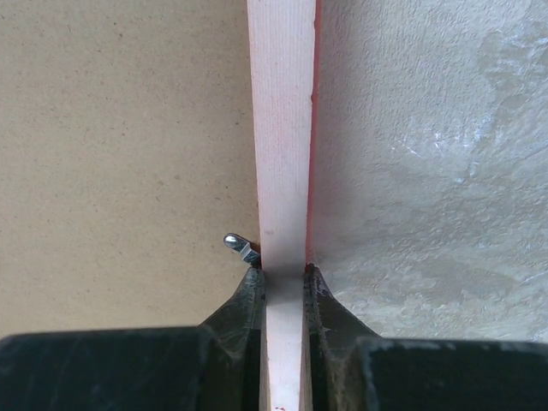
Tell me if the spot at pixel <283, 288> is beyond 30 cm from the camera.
No.

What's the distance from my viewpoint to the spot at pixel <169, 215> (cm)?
Approximately 15 cm.

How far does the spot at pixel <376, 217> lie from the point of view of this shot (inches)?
Approximately 5 in.

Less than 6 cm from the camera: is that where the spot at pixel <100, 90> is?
No.

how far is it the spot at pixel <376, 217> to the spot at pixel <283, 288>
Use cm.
Approximately 5 cm.

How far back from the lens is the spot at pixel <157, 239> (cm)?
Approximately 16 cm.

